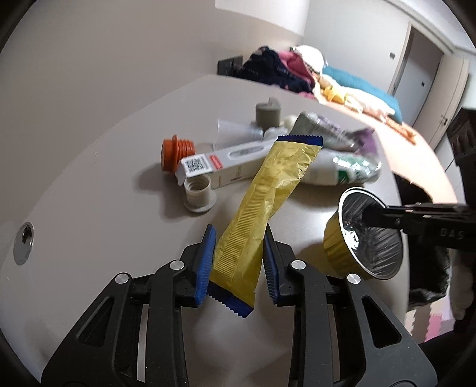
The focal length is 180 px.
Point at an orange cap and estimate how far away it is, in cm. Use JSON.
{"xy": [172, 152], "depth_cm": 17.1}
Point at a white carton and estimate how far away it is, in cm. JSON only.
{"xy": [226, 161], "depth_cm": 18.2}
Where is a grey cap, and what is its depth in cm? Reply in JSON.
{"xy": [198, 190], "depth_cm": 15.6}
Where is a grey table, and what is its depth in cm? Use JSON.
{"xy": [89, 185], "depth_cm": 17.5}
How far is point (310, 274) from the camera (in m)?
0.068
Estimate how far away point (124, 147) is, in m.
0.223
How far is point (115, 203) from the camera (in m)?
0.165
